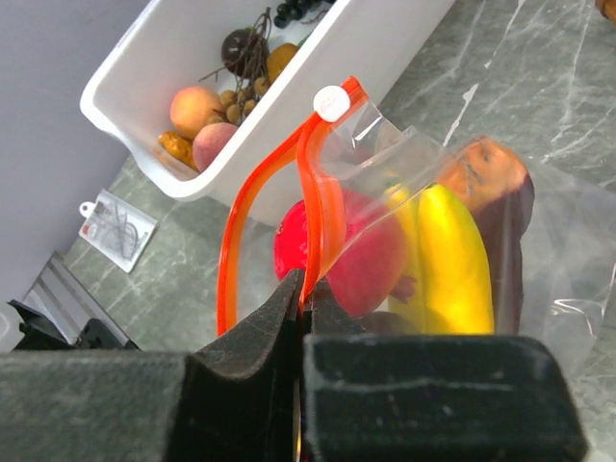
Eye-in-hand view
Give an estimate of the distance between point (323, 55) and point (526, 113). Give it in millimeters. Answer: 193mm
What's the distance from my viewpoint to point (514, 87), in millimeters? Answer: 389mm
Figure out the depth difference between point (139, 279) and the closer point (348, 106)
Give it in millimeters. Answer: 379mm
Going by depth from the camera, is point (525, 46) the nearer one relative to point (323, 55)? Answer yes or no. Answer: no
Please tell me the depth of point (526, 113) as seen from the camera. Give it in millimeters. Answer: 373mm
Depth estimate for point (473, 153), please. Give it in millimeters. Answer: 249mm
Length of the straight line joining point (473, 153) and point (514, 87), in millimeters? Answer: 192mm
